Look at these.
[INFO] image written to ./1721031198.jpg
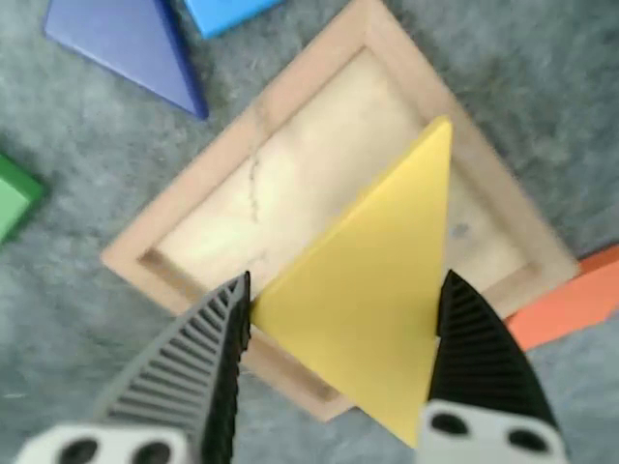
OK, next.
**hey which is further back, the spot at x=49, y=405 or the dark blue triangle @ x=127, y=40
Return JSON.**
{"estimate": "spot at x=49, y=405"}

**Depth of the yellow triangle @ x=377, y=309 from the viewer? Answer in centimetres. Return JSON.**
{"estimate_cm": 11.2}

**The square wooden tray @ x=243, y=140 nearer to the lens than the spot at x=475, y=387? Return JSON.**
{"estimate": false}

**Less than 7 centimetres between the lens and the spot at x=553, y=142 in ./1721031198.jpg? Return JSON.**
{"estimate": false}

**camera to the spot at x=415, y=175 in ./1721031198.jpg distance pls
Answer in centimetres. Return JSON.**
{"estimate_cm": 9.8}

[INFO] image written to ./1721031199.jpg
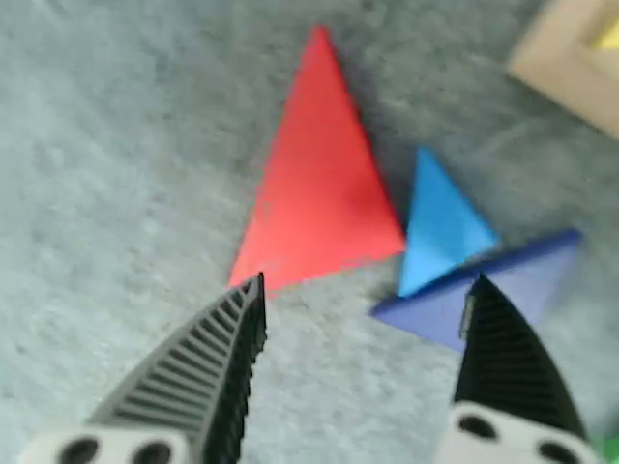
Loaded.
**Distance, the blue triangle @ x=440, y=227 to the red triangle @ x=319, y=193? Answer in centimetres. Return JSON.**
{"estimate_cm": 4.0}

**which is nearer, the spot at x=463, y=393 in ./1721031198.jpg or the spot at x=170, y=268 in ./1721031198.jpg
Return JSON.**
{"estimate": "spot at x=463, y=393 in ./1721031198.jpg"}

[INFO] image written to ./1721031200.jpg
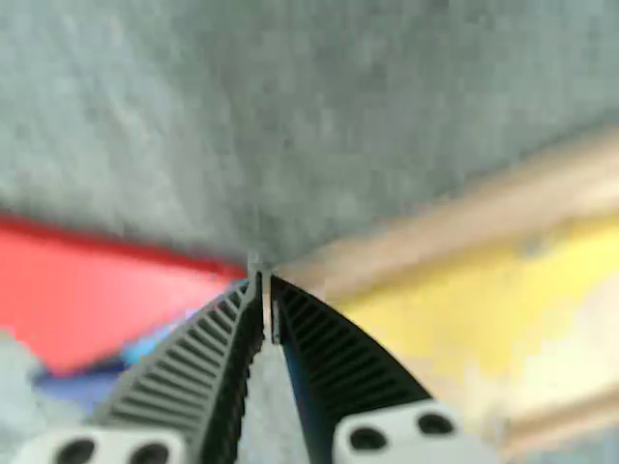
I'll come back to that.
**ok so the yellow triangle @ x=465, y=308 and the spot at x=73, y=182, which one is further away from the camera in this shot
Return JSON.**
{"estimate": "yellow triangle @ x=465, y=308"}

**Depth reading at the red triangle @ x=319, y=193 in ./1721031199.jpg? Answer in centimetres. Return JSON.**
{"estimate_cm": 14.4}

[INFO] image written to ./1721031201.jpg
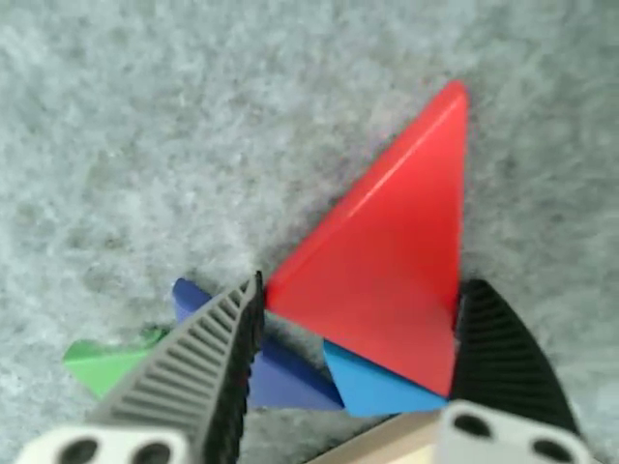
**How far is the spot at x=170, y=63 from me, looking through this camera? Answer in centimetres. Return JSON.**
{"estimate_cm": 8.6}

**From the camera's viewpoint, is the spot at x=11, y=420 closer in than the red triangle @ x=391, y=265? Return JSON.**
{"estimate": false}

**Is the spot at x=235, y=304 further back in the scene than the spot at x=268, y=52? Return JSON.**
{"estimate": true}

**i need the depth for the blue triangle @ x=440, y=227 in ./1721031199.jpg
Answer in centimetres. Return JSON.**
{"estimate_cm": 13.7}

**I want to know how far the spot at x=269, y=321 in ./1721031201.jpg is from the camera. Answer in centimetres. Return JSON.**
{"estimate_cm": 13.2}

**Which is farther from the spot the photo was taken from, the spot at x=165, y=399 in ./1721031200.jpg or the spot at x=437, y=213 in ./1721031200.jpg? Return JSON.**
{"estimate": "spot at x=437, y=213 in ./1721031200.jpg"}

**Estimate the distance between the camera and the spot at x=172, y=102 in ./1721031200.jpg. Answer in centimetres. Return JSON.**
{"estimate_cm": 11.3}

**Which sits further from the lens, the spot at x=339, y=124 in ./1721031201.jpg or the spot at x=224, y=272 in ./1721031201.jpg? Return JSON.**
{"estimate": "spot at x=224, y=272 in ./1721031201.jpg"}

